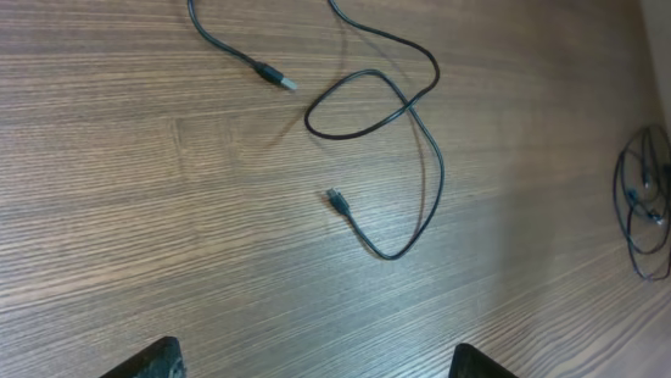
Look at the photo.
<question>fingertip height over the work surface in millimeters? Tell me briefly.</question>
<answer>The tips are 182 mm up.</answer>
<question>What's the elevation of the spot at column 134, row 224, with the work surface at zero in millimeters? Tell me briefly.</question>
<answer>Its height is 0 mm.</answer>
